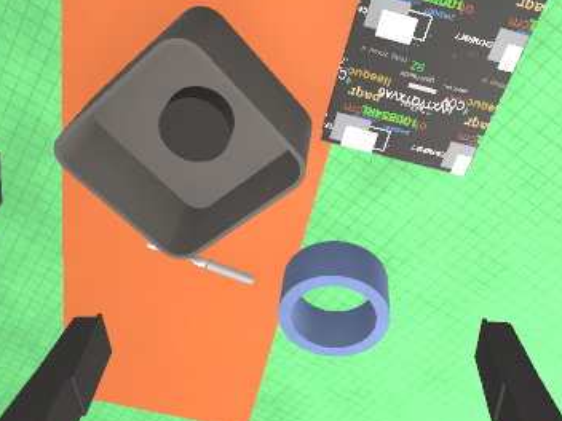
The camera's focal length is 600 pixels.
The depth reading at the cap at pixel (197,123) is 18.0 inches.
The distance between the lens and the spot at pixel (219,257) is 22.2 inches.
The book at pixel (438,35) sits 15.9 inches from the camera.
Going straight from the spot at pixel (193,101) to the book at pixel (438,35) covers 7.1 inches.
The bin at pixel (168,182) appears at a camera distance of 20.3 inches.
